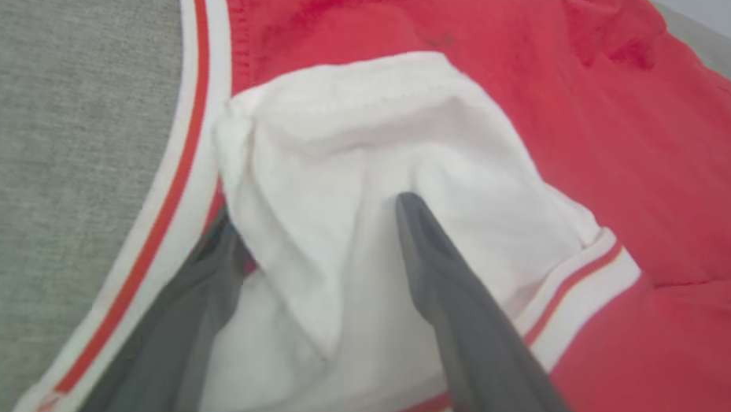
Looking through the camera, point 331,102 is about 107 millimeters away.
The camera depth at point 356,75 is 112 millimeters.
The camera sees point 94,351 at a depth of 85 millimeters.
Seen from the camera, point 264,352 lies at a depth of 93 millimeters.
